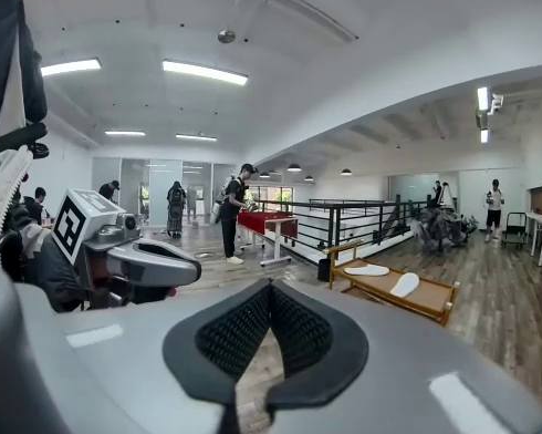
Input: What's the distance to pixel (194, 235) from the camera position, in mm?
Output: Roughly 4380 millimeters.
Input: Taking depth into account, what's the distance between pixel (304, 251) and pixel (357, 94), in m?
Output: Roughly 2.619 meters.
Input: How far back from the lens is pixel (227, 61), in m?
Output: Roughly 2.246 meters.
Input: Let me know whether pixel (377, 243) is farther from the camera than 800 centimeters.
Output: No.
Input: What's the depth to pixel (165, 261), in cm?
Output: Roughly 17.1 centimeters.
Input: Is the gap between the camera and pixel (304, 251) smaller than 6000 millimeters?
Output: Yes.
